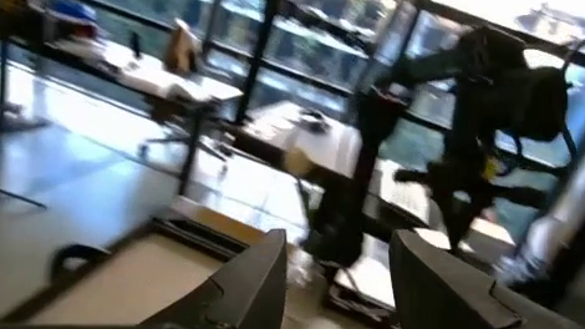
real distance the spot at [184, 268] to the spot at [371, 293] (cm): 38
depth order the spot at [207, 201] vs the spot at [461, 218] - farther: spot at [207, 201]
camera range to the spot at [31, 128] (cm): 286
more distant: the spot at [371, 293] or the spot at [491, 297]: spot at [371, 293]
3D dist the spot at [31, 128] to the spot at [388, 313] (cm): 295
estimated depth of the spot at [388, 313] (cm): 78
